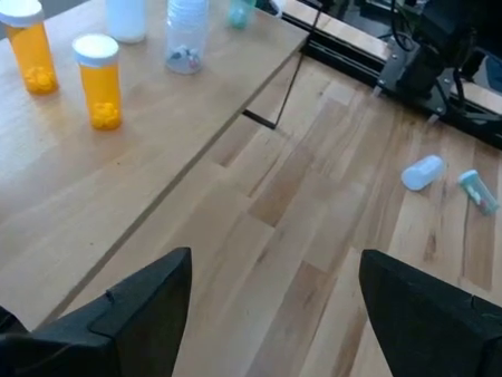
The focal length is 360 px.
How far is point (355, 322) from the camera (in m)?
0.37
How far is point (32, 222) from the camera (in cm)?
20.6
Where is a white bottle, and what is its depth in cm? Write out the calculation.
Position in the image: (132, 34)
Endpoints: (107, 21), (145, 21)
Size in the image = 145 - 107 = 38 px
True size ~ 3.3 cm
Distance from the camera = focal length * true size / size in the image = 360 * 3.3 / 38 = 31.3 cm
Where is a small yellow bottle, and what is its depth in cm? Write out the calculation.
Position in the image: (95, 46)
Endpoints: (92, 33), (115, 128)
Size in the image = sqrt((115 - 92)**2 + (128 - 33)**2) = 98 px
True size ~ 6.3 cm
Distance from the camera = focal length * true size / size in the image = 360 * 6.3 / 98 = 23.1 cm
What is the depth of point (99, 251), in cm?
20.3
